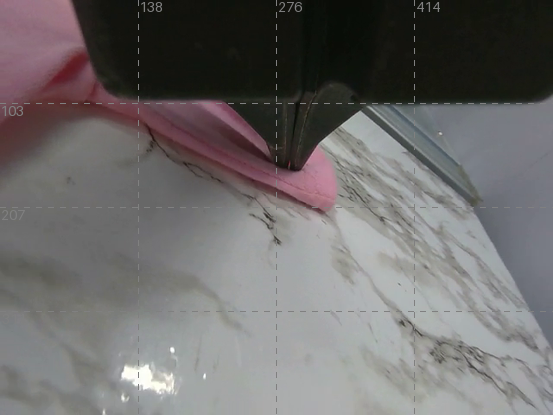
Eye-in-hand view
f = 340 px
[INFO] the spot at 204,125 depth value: 13.2 cm
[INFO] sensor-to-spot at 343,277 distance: 13.3 cm
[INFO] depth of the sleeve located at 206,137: 12.8 cm
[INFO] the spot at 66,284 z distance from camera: 6.9 cm
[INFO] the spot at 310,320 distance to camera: 10.8 cm
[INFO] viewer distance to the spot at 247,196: 12.6 cm
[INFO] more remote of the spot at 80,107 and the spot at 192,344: the spot at 80,107
